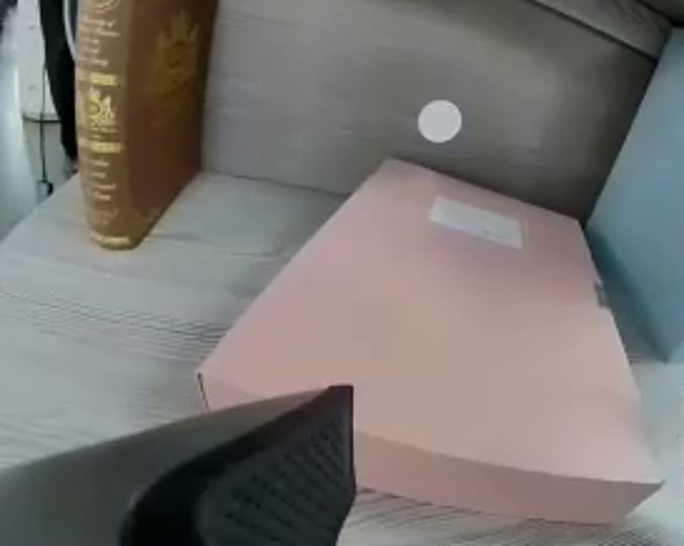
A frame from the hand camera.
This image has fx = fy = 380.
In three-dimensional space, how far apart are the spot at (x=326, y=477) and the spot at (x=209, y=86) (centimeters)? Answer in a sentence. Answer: The real-world distance between the spot at (x=326, y=477) and the spot at (x=209, y=86) is approximately 41.6 cm.
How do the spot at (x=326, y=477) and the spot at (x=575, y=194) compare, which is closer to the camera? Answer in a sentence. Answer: In this photo, of the spot at (x=326, y=477) and the spot at (x=575, y=194), the one closer to the camera is the spot at (x=326, y=477).
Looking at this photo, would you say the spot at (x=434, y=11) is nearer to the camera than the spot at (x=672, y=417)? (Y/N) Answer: N
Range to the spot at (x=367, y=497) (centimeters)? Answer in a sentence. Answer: Measured from the camera, the spot at (x=367, y=497) is 20.6 cm away.
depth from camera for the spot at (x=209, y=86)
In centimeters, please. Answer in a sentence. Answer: From the lens, the spot at (x=209, y=86) is about 39.9 cm away.
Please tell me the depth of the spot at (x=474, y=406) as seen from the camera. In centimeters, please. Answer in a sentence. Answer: From where the picture was taken, the spot at (x=474, y=406) is about 18.2 cm away.
